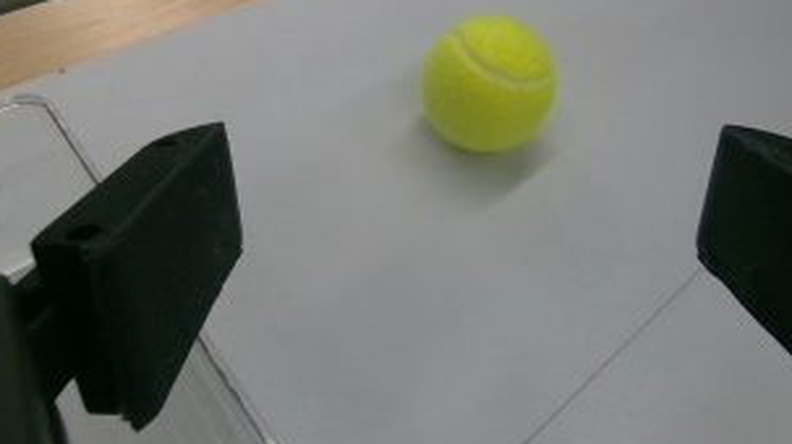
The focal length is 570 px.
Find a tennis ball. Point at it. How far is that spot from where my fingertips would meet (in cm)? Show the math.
Where the fingertips would meet: pixel (458, 179), depth ~ 10.8 cm
Tennis ball: pixel (484, 66), depth ~ 25.1 cm
Ahead = object depth - fingertip depth = 25.1 - 10.8 = 14.3 cm
Right of the fingertips ~ 1.8 cm
Down from the fingertips ~ -5.6 cm
Straight-line distance = sqrt(ahead**2 + right**2 + down**2) = sqrt(14.3**2 + 1.8**2 + (-5.6)**2) = 15.5 cm
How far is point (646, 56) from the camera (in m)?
0.361
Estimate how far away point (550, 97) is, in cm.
27.1
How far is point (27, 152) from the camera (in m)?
0.272
